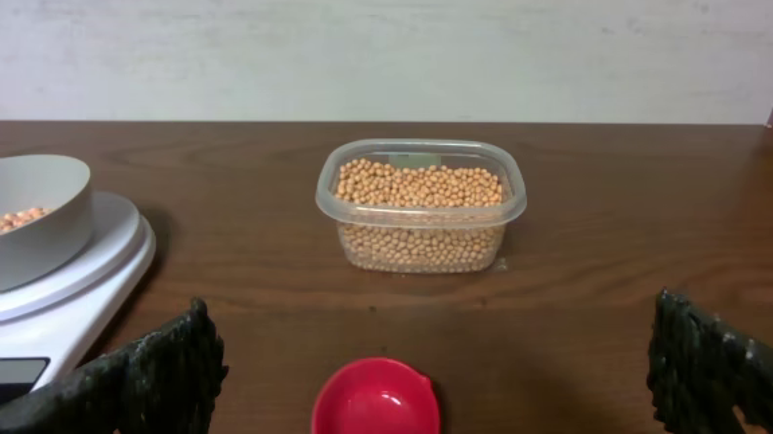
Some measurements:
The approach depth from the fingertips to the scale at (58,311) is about 143 mm.
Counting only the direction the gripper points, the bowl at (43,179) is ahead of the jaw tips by 222 mm.
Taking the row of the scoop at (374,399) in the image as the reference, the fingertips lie above it.
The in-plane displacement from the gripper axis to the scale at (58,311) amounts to 234 mm left and 112 mm down.
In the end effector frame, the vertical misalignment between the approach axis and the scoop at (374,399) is 133 mm down.
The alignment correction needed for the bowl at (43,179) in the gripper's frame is 287 mm left and 55 mm down.
